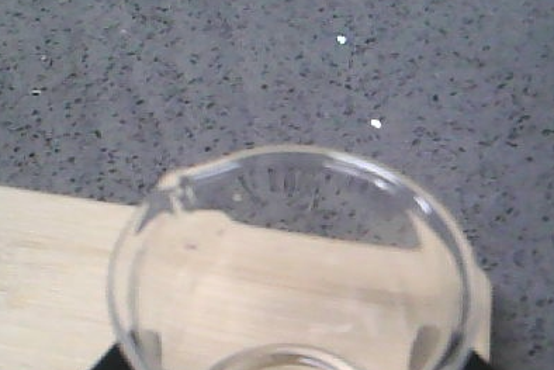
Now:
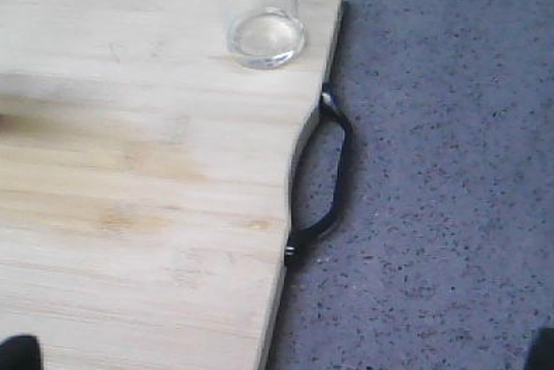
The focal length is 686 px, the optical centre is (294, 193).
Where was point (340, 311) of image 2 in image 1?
out of view
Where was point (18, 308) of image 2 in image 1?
out of view
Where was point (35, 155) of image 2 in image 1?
out of view
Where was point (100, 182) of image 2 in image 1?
out of view
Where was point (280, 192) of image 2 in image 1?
out of view
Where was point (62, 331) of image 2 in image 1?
out of view
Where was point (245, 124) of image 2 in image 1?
out of view
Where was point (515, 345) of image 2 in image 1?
out of view
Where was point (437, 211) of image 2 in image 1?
out of view
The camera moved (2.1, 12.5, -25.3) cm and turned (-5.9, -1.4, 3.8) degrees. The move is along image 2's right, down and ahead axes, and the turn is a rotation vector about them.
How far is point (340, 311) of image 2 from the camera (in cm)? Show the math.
Same point in image 1: out of view, so can't triangulate
Depth ≈ 31.1 cm
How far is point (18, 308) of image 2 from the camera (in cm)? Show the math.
Same point in image 1: out of view, so can't triangulate
Depth ≈ 30.5 cm
